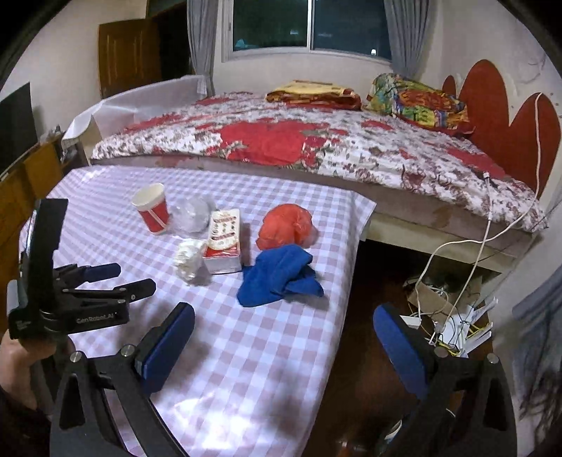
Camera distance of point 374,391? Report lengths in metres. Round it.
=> Roughly 0.51 metres from the viewpoint.
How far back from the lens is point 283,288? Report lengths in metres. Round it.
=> Roughly 0.24 metres from the viewpoint.
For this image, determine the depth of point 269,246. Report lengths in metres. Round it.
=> About 0.30 metres from the camera.
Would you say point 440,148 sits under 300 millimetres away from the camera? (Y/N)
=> N.
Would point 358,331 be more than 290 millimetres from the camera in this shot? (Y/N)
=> Y.
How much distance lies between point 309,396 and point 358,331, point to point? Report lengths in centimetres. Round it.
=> About 55 centimetres apart.
